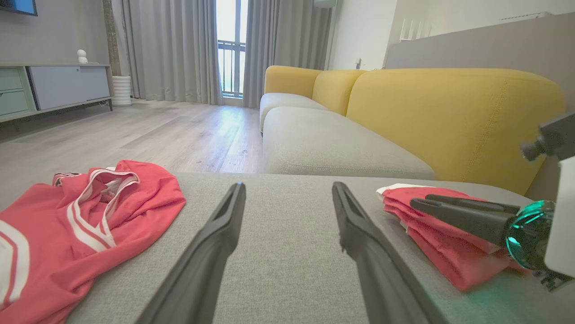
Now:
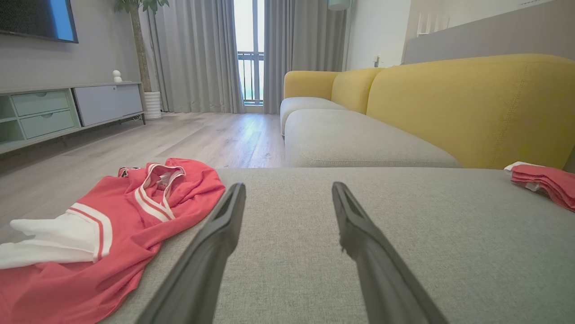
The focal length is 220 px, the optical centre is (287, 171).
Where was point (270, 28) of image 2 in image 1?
[253, 18]
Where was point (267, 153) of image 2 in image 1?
[244, 150]
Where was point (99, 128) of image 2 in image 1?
[59, 113]
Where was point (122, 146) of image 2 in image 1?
[83, 134]
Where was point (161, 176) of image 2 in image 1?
[109, 183]
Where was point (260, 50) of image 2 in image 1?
[242, 41]
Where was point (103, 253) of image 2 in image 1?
[12, 296]
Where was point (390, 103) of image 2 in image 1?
[370, 107]
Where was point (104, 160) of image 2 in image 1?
[61, 149]
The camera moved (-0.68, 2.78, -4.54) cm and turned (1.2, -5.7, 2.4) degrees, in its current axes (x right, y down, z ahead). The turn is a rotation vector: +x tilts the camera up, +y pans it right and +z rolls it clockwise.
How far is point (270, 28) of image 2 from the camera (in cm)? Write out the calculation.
In image 1: (253, 18)
Lens distortion: small
With the camera's turn undone = (253, 18) rotated by (-1.2, 5.7, -2.4) degrees = (269, 28)
Shift in x = 269 - 270 = -1 px, too small to triangulate
Estimated depth ≈ 333.4 cm
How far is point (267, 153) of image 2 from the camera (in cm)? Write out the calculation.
In image 1: (244, 150)
Lens distortion: small
With the camera's turn undone = (244, 150) rotated by (-1.2, 5.7, -2.4) degrees = (266, 156)
Shift in y = 156 - 153 = 3 px, too small to triangulate
Estimated depth ≈ 179.9 cm
